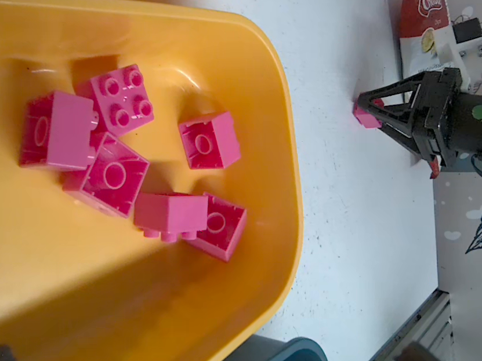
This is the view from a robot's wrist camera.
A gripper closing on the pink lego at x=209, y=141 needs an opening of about 3.8 cm.
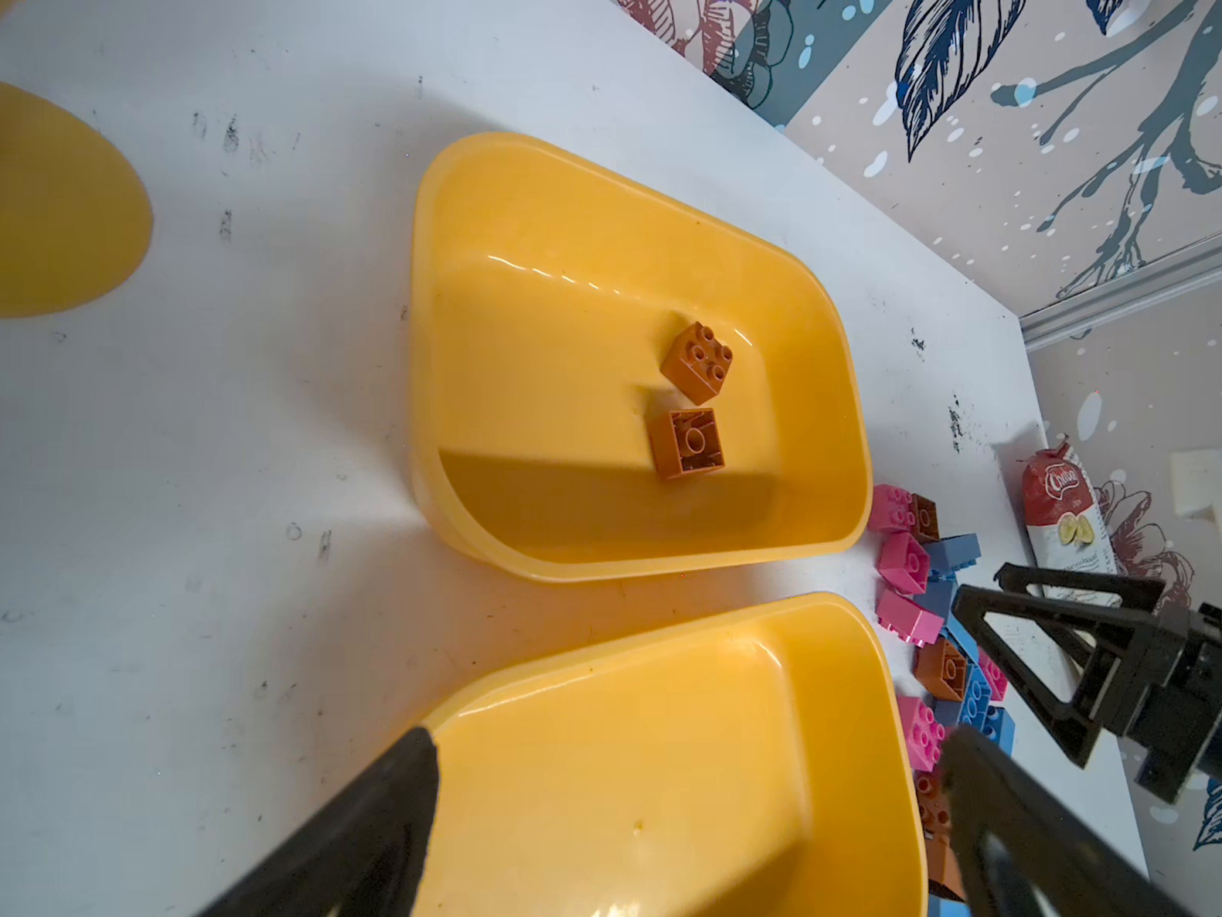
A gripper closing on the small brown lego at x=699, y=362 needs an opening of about 3.6 cm.
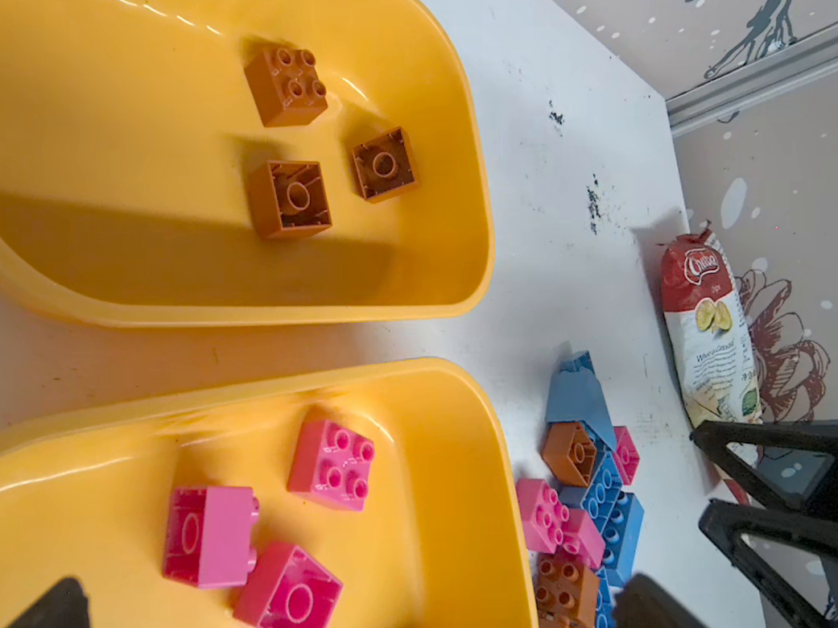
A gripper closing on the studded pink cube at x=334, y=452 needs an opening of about 3.7 cm.
